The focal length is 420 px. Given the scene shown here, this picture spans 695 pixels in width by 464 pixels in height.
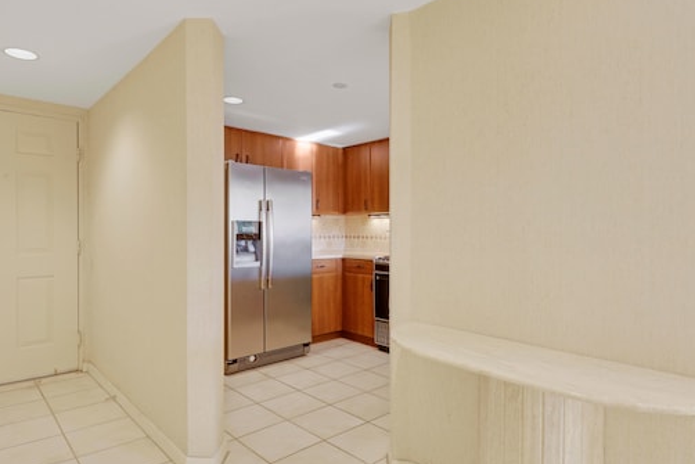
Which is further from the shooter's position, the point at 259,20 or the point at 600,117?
the point at 259,20

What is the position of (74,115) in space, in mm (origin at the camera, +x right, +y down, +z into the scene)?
(-2469, -1049, 3769)

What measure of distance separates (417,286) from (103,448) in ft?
6.82

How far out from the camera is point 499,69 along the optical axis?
181cm

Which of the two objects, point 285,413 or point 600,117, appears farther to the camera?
point 285,413

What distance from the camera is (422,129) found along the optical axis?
211cm

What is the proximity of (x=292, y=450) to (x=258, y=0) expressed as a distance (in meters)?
2.43

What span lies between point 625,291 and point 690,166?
1.46 ft

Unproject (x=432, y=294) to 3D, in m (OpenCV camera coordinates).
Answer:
(0.41, 0.30, 2.06)

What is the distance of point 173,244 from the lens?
2338 mm

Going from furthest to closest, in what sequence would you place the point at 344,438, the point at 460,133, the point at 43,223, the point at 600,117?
the point at 43,223, the point at 344,438, the point at 460,133, the point at 600,117

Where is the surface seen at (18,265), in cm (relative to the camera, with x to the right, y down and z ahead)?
(-278, 28, 352)

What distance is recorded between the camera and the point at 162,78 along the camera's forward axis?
97.2 inches

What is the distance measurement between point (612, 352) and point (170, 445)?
7.42ft

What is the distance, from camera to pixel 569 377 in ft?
4.19

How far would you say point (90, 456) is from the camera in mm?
2365

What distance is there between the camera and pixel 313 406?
3.05m

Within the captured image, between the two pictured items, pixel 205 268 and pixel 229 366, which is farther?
pixel 229 366

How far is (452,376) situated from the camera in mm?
1976

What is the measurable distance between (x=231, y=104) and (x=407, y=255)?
2336mm

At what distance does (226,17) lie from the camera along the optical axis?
2.20 meters

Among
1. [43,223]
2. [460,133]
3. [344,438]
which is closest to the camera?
[460,133]

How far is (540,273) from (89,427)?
2.88m
